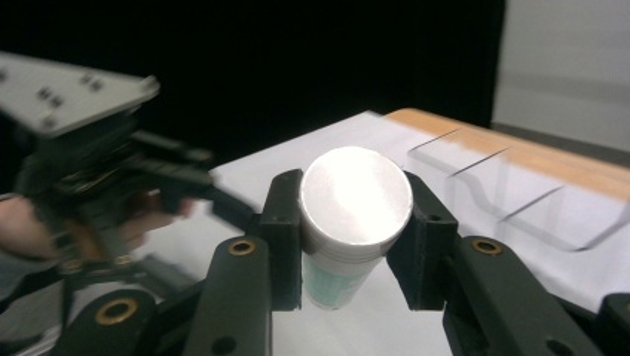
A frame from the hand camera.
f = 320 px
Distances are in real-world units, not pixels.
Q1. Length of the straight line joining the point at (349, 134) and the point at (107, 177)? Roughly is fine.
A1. 41 centimeters

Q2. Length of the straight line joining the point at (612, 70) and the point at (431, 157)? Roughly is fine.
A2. 156 centimeters

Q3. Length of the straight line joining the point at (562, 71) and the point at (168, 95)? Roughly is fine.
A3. 161 centimeters

